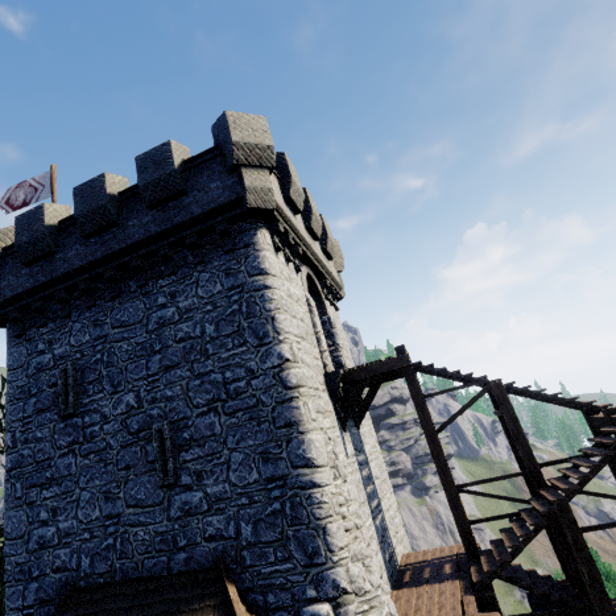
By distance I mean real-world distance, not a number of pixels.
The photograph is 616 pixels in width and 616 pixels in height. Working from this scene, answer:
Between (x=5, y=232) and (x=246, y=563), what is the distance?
44.9 ft

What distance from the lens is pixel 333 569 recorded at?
940 cm

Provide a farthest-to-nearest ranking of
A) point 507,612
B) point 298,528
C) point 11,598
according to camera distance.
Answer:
1. point 507,612
2. point 11,598
3. point 298,528

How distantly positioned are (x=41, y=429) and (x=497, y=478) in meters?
13.5

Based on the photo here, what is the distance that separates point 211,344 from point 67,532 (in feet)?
21.0

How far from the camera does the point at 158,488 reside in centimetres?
1086

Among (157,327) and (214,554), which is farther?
(157,327)

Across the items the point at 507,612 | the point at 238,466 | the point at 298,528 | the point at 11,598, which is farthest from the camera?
the point at 507,612

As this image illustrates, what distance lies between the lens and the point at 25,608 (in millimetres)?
11121

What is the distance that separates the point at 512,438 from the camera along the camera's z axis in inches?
565

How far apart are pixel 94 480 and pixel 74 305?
5395 mm

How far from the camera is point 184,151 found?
42.6ft

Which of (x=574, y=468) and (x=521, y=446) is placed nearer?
(x=574, y=468)

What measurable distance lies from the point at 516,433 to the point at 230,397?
8.29 meters

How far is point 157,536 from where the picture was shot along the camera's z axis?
1058 centimetres

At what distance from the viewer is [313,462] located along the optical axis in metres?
10.1

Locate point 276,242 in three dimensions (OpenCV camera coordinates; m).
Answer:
(-1.01, -2.00, 12.44)

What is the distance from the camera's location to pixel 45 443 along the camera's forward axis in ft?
39.9

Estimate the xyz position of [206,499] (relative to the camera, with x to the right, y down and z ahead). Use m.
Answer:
(-2.55, 4.64, 10.45)

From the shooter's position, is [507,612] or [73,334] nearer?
[73,334]

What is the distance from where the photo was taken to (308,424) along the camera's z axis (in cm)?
1033

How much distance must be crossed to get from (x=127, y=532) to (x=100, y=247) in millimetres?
8128

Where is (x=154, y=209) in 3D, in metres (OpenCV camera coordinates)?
(-4.76, -3.07, 12.44)
